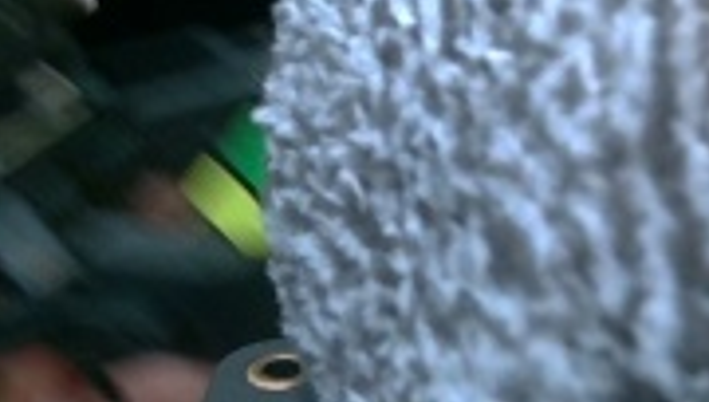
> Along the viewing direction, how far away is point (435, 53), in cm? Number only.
6.0
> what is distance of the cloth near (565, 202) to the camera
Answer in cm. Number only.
5.5
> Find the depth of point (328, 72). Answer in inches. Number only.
2.6
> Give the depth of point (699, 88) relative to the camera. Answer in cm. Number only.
5.4
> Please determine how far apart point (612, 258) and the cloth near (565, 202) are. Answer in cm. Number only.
0.5
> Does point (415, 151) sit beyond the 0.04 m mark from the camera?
yes
